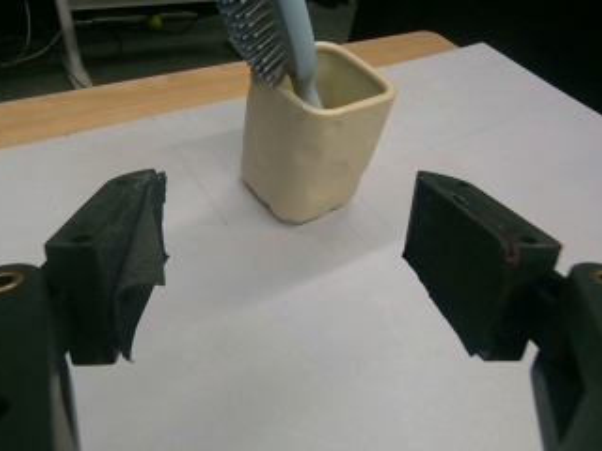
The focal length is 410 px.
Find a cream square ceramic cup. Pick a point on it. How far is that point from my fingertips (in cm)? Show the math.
Where the fingertips would meet: pixel (283, 208), depth ~ 10.8 cm
Cream square ceramic cup: pixel (307, 143), depth ~ 26.1 cm
Ahead = object depth - fingertip depth = 26.1 - 10.8 = 15.3 cm
Right of the fingertips ~ 2.2 cm
Down from the fingertips ~ -4.8 cm
Straight-line distance = sqrt(ahead**2 + right**2 + down**2) = sqrt(15.3**2 + 2.2**2 + (-4.8)**2) = 16.2 cm
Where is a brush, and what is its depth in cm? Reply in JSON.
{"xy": [269, 27], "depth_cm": 22.1}
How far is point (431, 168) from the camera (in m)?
0.40
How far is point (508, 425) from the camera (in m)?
0.24
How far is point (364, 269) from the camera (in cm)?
30.8
